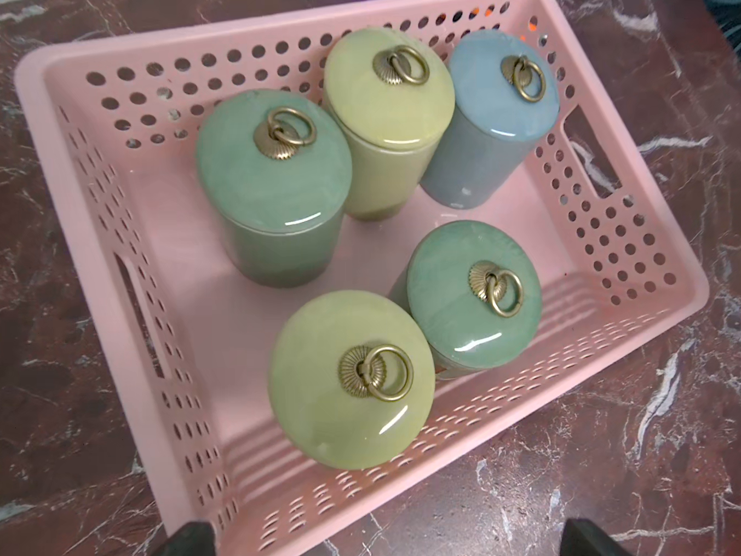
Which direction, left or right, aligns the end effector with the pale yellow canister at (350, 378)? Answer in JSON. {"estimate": "left"}
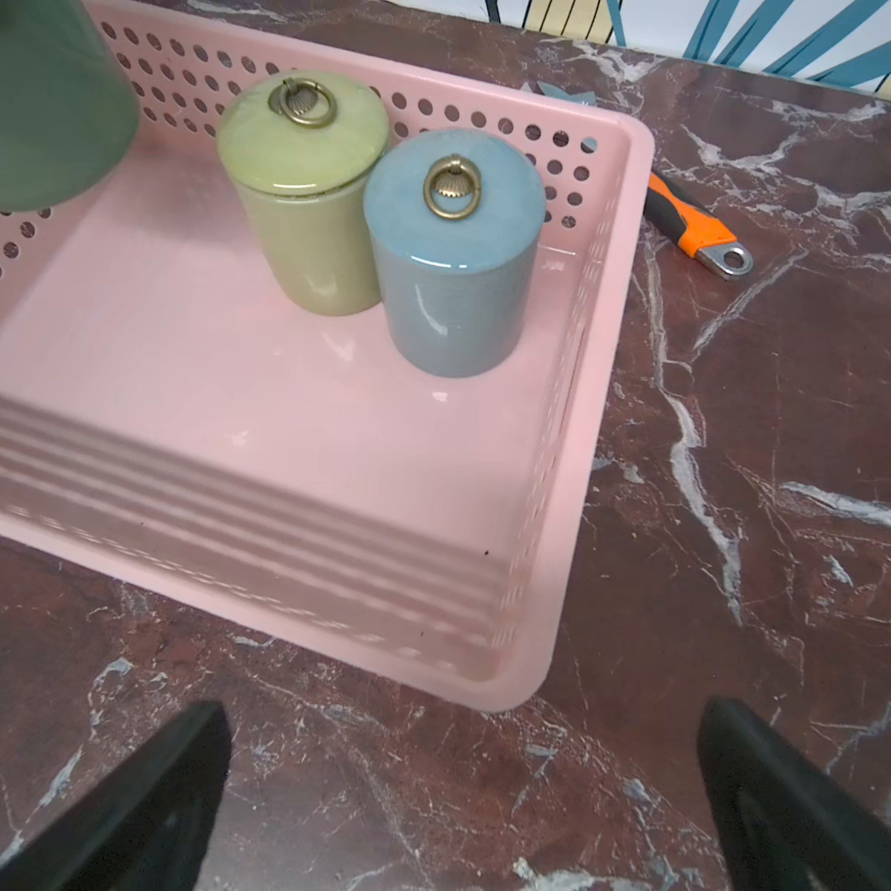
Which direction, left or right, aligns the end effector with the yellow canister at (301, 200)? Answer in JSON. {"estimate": "left"}
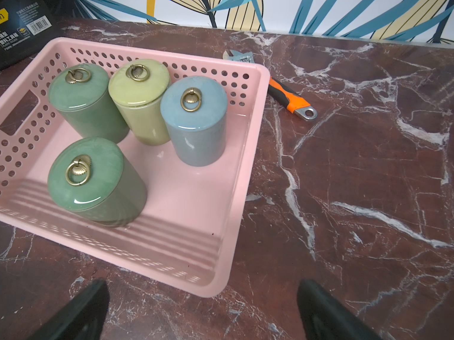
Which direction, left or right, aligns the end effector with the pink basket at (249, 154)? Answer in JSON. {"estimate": "right"}
